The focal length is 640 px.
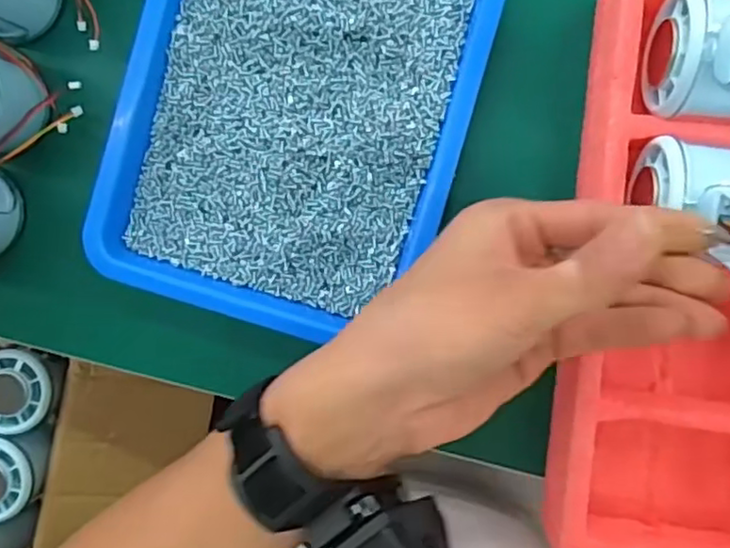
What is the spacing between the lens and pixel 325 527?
0.881ft

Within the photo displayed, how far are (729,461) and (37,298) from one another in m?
0.38

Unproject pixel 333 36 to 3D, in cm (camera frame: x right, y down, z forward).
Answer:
(-1.6, -12.3, 31.8)

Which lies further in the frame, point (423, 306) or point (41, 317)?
point (41, 317)

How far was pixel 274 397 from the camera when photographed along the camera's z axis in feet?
0.85

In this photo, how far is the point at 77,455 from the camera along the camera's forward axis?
1.489 feet

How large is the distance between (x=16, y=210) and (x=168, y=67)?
0.12 metres

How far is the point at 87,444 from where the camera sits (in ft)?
1.49

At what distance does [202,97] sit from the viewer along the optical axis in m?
0.33

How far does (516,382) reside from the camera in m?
0.27

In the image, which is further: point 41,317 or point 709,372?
point 41,317

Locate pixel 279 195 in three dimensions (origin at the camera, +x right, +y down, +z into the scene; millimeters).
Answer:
(-45, -42, 328)

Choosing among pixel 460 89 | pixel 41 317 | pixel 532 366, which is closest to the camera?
pixel 532 366

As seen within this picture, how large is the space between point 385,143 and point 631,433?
0.19m

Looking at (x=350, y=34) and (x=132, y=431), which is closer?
(x=350, y=34)

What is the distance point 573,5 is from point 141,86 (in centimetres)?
23.8

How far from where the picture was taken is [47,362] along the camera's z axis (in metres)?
0.45

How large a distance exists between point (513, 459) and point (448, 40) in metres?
0.22

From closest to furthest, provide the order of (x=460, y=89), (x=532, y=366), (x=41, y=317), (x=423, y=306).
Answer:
1. (x=423, y=306)
2. (x=532, y=366)
3. (x=460, y=89)
4. (x=41, y=317)

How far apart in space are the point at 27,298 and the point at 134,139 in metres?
0.12

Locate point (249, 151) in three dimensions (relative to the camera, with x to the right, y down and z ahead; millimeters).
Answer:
(-61, -65, 327)

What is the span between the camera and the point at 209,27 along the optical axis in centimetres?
32.0

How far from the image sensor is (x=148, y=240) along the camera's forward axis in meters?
0.34
